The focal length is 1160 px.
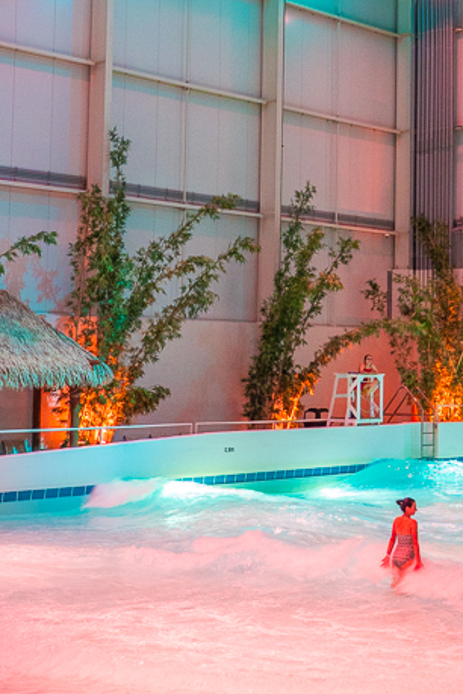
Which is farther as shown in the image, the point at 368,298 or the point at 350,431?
the point at 368,298

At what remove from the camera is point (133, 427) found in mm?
17156

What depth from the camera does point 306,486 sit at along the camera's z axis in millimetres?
17612

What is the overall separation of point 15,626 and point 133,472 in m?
6.83

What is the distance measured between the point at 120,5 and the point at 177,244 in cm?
401

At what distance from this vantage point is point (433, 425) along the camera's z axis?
19689mm

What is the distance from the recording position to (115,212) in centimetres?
1728

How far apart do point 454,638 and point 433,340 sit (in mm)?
12312

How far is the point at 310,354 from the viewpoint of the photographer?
20878 millimetres

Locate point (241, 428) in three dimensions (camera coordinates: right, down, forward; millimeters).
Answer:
(171, 1344, 19496)

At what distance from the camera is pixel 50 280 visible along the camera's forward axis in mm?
17436

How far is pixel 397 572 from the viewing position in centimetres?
1047

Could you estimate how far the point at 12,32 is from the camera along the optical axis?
1710cm

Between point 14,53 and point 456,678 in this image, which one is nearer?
point 456,678

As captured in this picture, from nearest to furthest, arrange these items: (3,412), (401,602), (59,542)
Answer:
(401,602) < (59,542) < (3,412)

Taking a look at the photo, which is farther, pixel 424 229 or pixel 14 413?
pixel 424 229

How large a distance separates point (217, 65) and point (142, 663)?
14.1 meters

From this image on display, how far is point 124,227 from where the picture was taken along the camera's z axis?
18310 millimetres

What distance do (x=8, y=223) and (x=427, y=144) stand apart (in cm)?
915

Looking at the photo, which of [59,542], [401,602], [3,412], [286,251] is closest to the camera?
[401,602]

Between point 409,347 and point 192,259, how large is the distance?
6.00 meters

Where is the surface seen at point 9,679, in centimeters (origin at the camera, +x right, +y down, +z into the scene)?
(-131, 197, 720)

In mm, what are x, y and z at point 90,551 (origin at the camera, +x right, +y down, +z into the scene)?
(-1368, 1972, 11596)
